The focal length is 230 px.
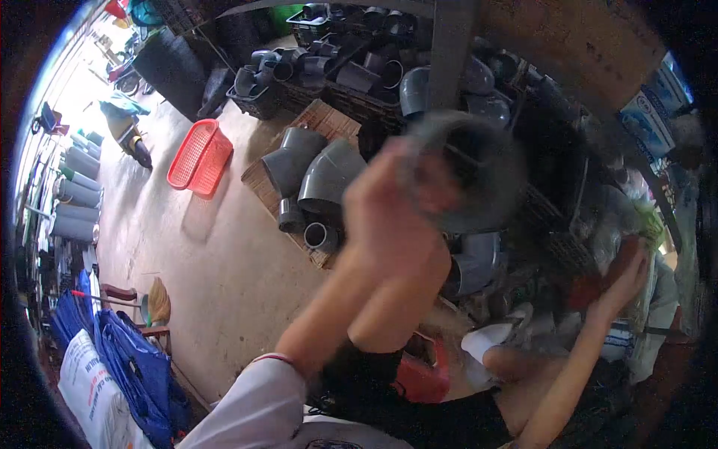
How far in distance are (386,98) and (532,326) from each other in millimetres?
953

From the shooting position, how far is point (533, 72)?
0.579 m

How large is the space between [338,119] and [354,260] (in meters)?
0.694

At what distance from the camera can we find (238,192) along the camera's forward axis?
116.5cm

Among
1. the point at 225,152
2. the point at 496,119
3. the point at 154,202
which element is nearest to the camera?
the point at 496,119

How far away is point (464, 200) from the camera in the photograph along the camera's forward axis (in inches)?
24.36

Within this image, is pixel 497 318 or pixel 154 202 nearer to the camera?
pixel 497 318

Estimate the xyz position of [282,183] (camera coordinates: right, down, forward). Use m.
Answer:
(-0.243, -0.136, 0.648)

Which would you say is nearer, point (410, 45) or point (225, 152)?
point (410, 45)

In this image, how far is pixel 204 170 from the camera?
40.72 inches

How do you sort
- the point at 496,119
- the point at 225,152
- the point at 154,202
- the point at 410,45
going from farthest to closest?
the point at 154,202 → the point at 225,152 → the point at 410,45 → the point at 496,119

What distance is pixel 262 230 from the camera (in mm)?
1071

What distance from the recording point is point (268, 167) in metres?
0.644

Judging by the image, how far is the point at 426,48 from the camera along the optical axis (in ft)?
2.122

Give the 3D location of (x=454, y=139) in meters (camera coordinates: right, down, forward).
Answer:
(0.270, -0.265, 0.607)

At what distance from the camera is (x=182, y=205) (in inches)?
47.57

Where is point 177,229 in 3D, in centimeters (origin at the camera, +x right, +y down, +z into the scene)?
(-125.2, 0.5, 117.4)

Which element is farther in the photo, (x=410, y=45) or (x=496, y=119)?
(x=410, y=45)

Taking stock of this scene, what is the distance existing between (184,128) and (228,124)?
71.5cm

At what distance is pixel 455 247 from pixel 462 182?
0.191m

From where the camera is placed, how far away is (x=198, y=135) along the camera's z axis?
1.055 m

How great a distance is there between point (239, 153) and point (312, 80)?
2.421 ft

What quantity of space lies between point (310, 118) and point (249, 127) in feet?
2.537
